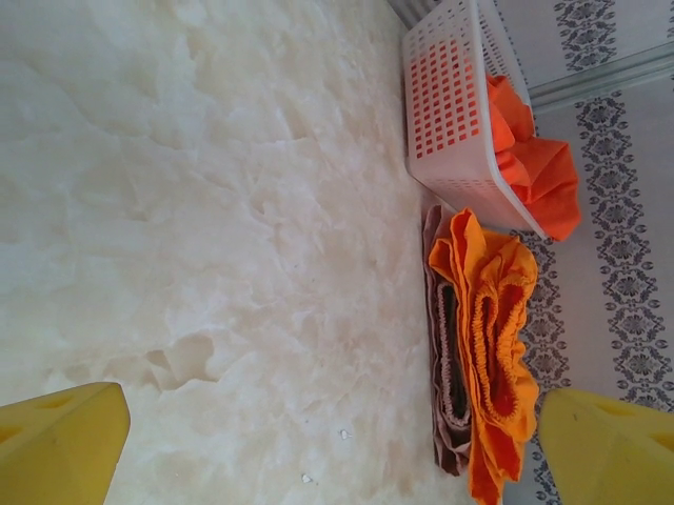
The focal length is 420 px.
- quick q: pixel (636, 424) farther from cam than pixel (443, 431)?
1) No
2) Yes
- 1
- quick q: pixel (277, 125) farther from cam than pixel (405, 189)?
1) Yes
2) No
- 2
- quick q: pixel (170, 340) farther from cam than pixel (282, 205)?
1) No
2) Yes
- 1
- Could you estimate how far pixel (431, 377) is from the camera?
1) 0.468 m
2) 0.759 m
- 1
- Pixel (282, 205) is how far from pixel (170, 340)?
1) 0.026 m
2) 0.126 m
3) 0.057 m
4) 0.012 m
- 2
